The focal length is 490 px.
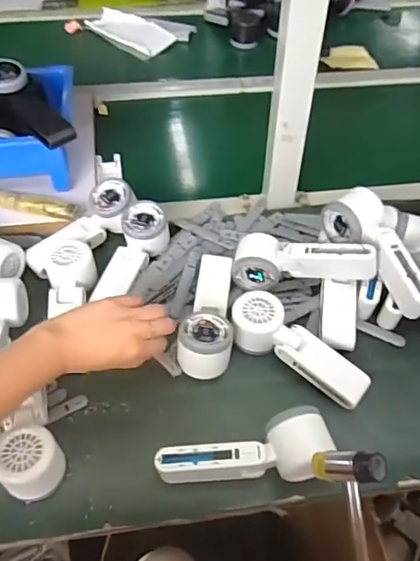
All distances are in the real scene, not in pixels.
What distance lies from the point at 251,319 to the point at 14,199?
383mm

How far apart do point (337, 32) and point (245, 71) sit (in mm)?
272

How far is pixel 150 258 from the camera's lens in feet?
2.139

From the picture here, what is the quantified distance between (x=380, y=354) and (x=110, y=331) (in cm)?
31.6

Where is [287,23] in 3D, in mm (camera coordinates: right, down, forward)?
(81, -269, 544)

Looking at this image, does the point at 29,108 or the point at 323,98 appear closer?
the point at 29,108

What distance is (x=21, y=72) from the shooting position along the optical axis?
69.3 centimetres

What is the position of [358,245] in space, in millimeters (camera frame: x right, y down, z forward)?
(167, -38, 560)

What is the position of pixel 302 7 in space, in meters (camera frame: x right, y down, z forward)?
(0.095, -0.278, 0.528)

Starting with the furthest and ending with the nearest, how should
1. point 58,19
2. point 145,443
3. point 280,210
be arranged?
point 58,19 > point 280,210 > point 145,443

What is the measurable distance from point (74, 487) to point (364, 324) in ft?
1.227

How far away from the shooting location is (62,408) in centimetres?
52.5

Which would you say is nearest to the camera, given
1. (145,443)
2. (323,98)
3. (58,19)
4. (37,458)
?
(37,458)

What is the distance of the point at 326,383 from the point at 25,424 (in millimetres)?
311

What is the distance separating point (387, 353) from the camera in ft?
1.891

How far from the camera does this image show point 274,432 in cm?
46.5

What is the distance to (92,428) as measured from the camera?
1.667ft

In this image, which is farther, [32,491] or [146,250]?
[146,250]

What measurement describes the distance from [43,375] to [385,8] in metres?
1.219

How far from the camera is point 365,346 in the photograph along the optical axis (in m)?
0.587

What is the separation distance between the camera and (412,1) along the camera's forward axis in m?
1.291

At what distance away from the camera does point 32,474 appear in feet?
1.428
